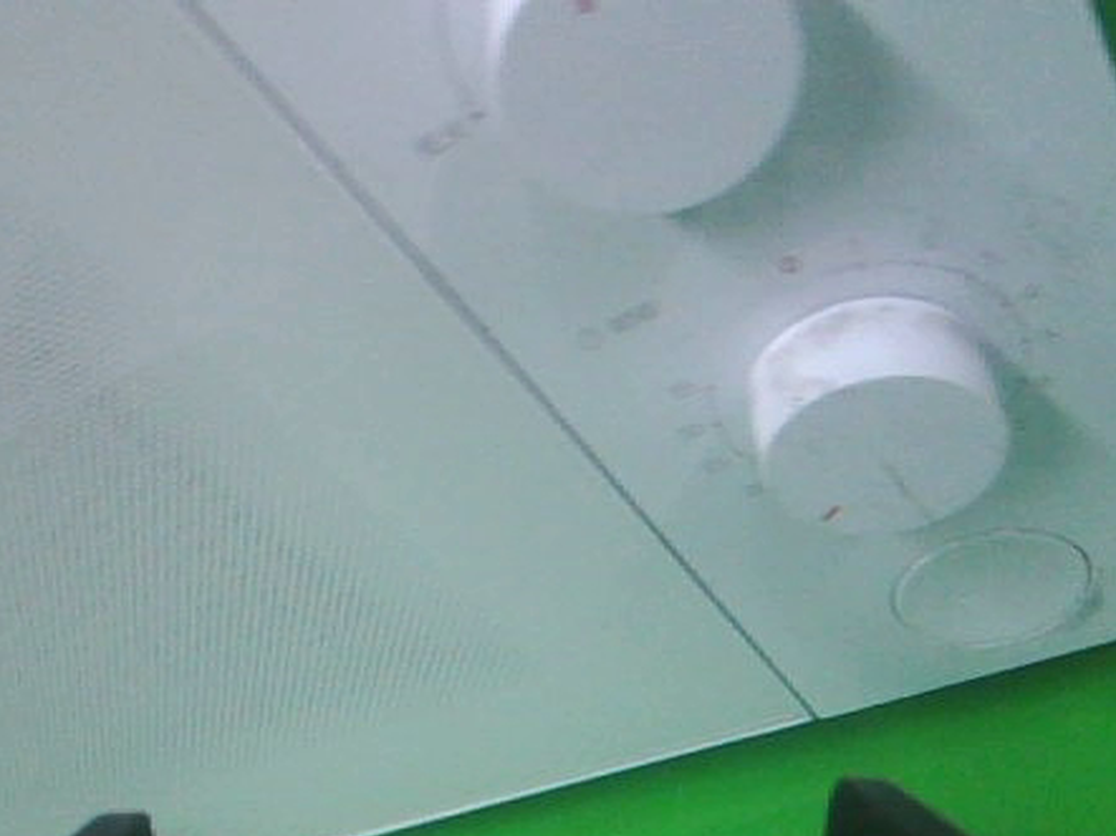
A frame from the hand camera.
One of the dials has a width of 36 mm.
